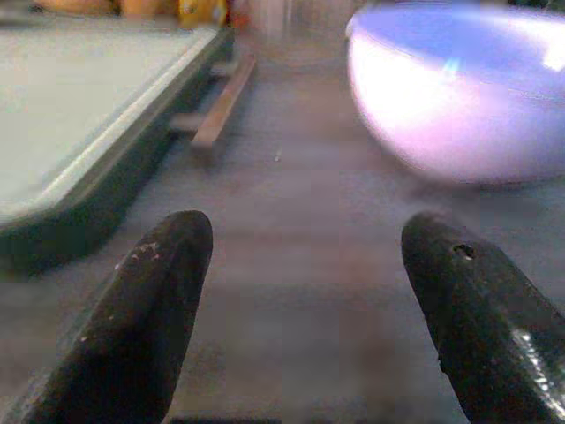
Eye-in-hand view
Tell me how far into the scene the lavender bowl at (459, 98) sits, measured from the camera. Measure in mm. 128 mm.
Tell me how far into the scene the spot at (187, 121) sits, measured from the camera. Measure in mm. 194 mm.
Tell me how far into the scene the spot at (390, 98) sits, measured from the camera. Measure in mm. 148 mm.
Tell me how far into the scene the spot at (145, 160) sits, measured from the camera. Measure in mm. 169 mm.
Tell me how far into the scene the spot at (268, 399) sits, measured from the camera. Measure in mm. 98 mm.
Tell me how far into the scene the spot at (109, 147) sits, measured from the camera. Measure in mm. 155 mm.
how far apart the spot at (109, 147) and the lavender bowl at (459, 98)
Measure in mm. 143 mm.
